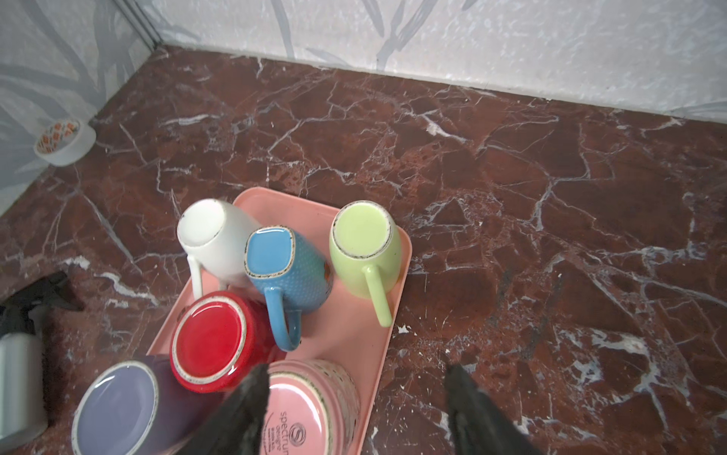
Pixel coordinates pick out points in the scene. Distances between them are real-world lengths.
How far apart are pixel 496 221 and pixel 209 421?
0.359 meters

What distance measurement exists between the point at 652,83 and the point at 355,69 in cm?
46.4

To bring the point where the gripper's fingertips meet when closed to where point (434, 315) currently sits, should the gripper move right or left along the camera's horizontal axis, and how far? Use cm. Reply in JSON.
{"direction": "right", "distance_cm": 9.6}

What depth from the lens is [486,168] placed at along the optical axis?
1.224 feet

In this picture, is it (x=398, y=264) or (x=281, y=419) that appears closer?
(x=281, y=419)

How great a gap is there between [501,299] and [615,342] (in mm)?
114

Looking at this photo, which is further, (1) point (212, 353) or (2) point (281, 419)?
(1) point (212, 353)

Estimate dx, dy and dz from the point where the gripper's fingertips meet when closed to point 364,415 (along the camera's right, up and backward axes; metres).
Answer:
(0.012, -0.131, -0.172)

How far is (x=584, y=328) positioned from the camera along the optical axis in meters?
0.279

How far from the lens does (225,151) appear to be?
44.7 centimetres

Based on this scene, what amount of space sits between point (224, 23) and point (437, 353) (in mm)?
712

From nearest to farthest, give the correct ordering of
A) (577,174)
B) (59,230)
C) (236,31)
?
(577,174) → (59,230) → (236,31)

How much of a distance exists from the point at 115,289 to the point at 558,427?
561mm

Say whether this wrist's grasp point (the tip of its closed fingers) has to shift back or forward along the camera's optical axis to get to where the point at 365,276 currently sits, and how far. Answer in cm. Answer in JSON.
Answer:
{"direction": "forward", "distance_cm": 14.5}

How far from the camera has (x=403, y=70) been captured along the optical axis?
49.6cm

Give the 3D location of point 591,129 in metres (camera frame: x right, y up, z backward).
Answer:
(0.352, 0.139, -0.379)

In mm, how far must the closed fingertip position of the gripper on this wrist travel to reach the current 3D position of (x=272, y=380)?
118

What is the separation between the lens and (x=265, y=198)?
0.392 metres

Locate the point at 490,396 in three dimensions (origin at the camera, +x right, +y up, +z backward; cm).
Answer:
(14.1, -16.1, -26.4)

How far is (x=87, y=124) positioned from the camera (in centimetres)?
52.2

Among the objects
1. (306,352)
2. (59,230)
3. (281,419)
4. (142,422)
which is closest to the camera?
(281,419)

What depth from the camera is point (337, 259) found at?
24.8 centimetres

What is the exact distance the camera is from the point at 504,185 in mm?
358

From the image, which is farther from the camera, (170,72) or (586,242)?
(170,72)

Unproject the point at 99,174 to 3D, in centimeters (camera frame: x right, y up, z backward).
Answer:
(-45.9, 9.3, -46.1)

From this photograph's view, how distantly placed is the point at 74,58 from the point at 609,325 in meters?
1.007

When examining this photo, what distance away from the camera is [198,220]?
265 millimetres
